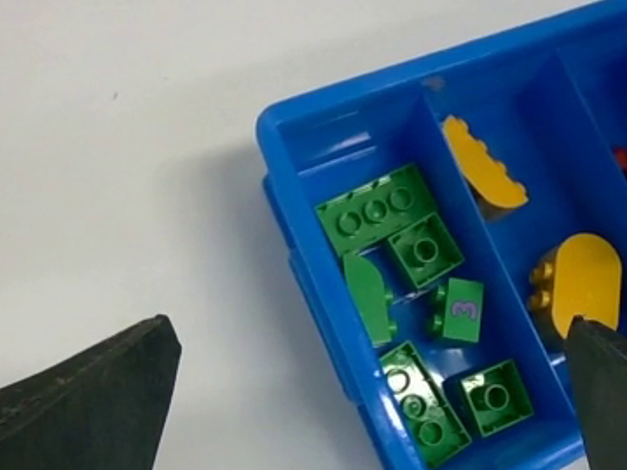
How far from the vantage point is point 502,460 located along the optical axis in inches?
11.93

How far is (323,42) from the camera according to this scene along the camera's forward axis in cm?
41.7

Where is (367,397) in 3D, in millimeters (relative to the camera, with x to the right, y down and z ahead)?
(23, 69, 288)

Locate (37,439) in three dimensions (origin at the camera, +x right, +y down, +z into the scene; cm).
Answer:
(-3.7, 2.8, 9.8)

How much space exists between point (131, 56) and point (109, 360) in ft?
1.03

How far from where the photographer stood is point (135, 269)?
0.37 metres

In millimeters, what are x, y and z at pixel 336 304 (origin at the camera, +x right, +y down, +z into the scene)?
(10, 30, 296)

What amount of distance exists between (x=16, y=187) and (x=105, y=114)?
6.0cm

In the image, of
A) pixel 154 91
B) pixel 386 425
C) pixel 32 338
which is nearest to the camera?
pixel 386 425

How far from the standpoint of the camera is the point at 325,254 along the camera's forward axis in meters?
0.30

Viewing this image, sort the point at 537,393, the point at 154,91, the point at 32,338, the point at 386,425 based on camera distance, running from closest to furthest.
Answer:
the point at 386,425 < the point at 537,393 < the point at 32,338 < the point at 154,91

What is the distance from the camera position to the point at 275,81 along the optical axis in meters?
0.41

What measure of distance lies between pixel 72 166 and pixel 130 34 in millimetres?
85

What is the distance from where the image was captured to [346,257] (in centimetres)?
35.0

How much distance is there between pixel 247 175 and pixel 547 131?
0.18 m

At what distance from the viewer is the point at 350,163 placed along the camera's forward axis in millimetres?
388

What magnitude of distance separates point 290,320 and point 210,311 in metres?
0.04

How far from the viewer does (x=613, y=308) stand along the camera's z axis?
1.158 ft

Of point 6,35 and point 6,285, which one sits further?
point 6,35

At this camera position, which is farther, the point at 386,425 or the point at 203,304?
the point at 203,304

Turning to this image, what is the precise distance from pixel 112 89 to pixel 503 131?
22.7cm

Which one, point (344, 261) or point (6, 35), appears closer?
point (344, 261)

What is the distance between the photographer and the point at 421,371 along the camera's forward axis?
1.180 feet
